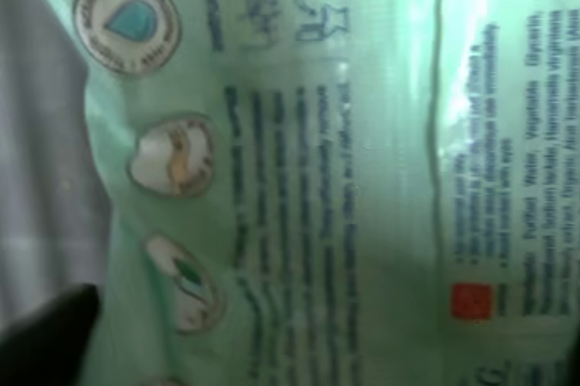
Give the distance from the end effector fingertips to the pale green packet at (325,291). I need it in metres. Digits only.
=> 0.030
